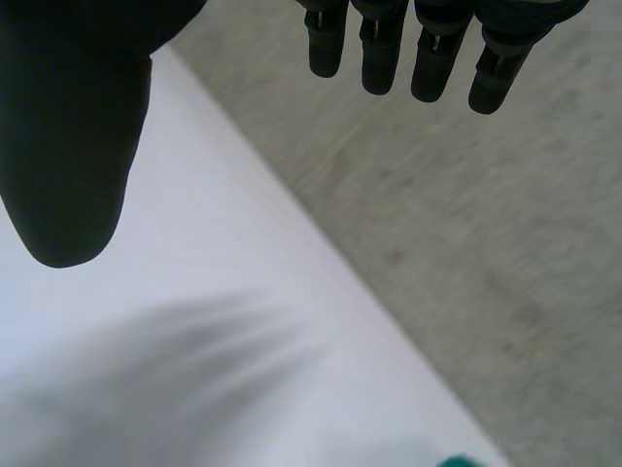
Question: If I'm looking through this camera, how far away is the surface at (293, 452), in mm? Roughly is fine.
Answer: 250

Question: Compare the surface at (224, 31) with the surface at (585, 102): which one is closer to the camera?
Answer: surface at (585, 102)

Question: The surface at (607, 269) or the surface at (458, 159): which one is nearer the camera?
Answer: surface at (607, 269)

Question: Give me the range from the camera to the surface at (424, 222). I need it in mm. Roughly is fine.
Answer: 600

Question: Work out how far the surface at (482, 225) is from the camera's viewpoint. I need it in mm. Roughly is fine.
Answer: 563

